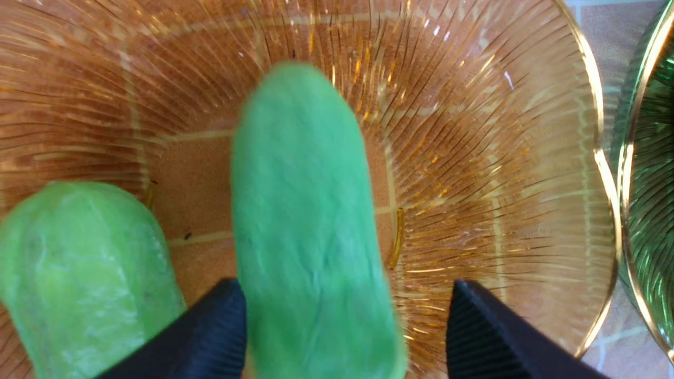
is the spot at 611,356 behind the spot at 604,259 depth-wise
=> yep
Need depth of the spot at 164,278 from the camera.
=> about 14.7 centimeters
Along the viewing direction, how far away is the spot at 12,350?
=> about 16.0 centimeters
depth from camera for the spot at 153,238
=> about 14.7 centimeters
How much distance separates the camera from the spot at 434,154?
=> about 20.4 centimeters
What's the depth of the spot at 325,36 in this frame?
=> about 17.7 centimeters
